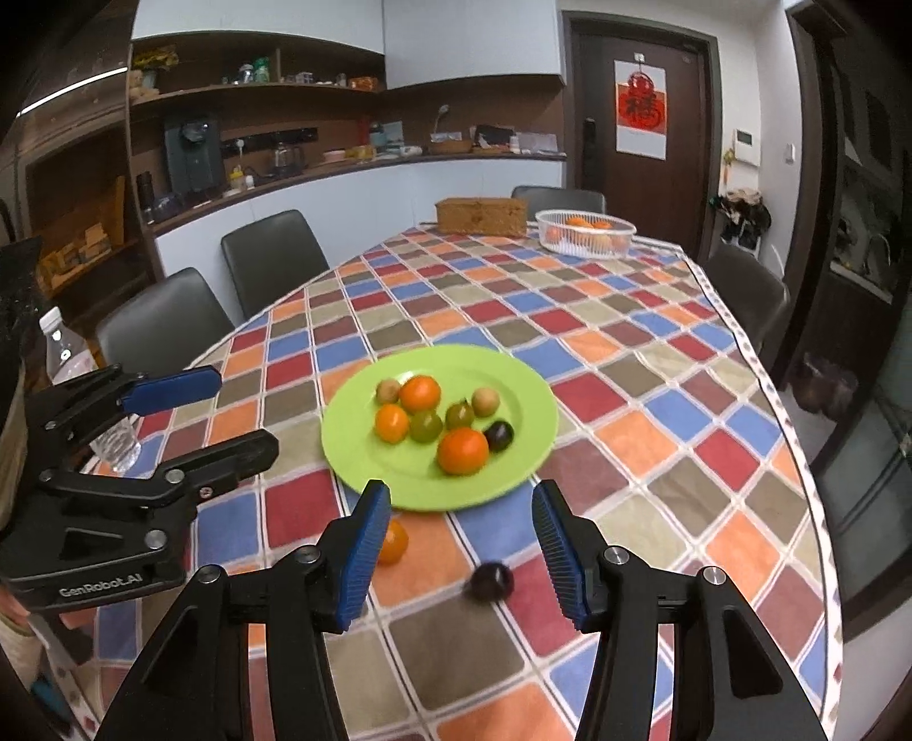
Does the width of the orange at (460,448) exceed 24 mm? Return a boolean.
true

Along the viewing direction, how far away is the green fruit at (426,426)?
301 mm

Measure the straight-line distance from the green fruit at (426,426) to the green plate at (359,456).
64 mm

